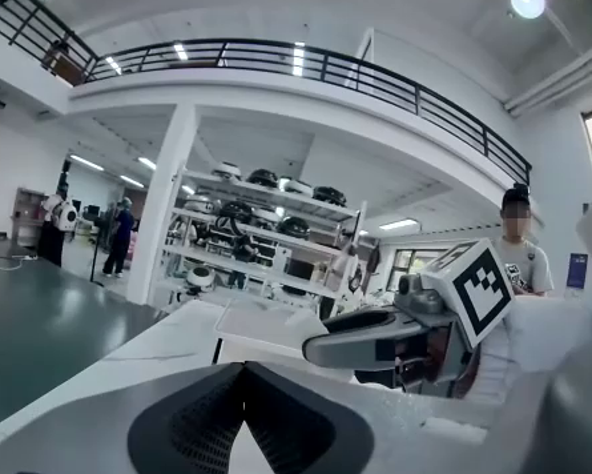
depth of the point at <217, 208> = 2.09m
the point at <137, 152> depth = 3.75m
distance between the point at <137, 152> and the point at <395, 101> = 5.22m
